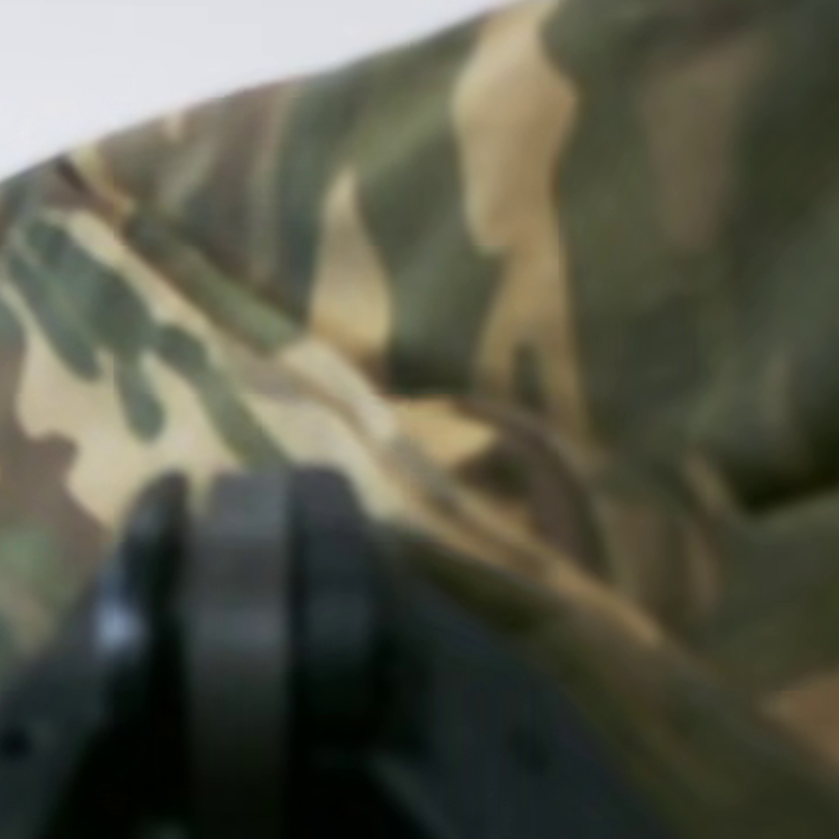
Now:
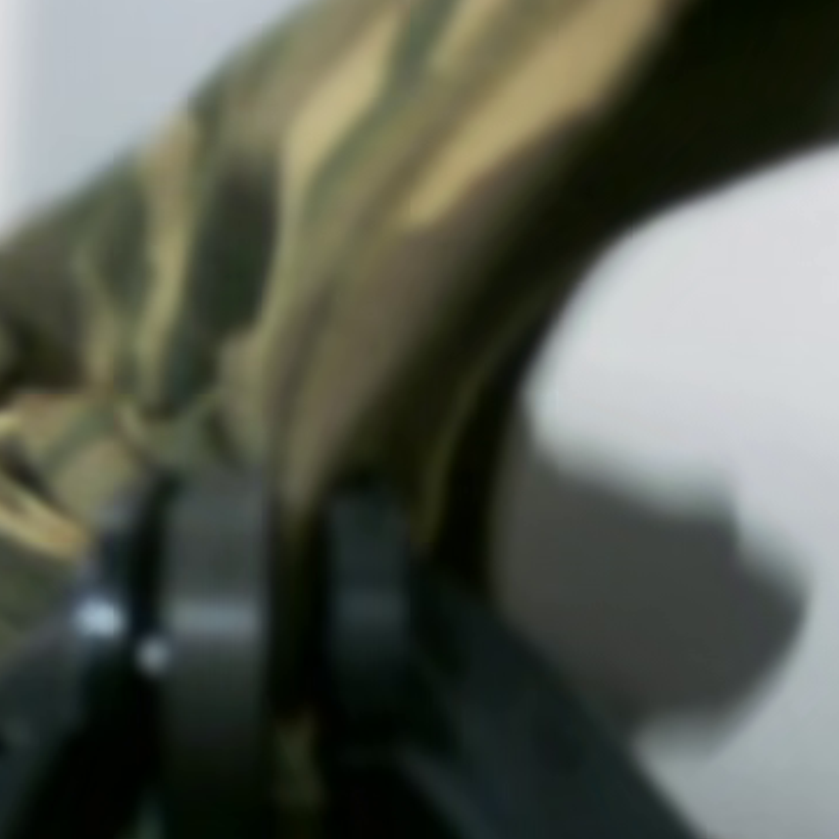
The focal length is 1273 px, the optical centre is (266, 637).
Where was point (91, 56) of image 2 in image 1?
out of view
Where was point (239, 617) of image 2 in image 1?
moved
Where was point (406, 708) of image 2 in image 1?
on the gripper
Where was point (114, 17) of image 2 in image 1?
out of view
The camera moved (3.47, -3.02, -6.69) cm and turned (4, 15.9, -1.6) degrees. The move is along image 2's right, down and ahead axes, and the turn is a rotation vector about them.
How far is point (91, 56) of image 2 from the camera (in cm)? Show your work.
In image 1: out of view, so can't triangulate
Depth ≈ 24.8 cm
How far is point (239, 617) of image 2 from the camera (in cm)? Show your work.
In image 1: it moved, so can't triangulate
Depth ≈ 9.3 cm
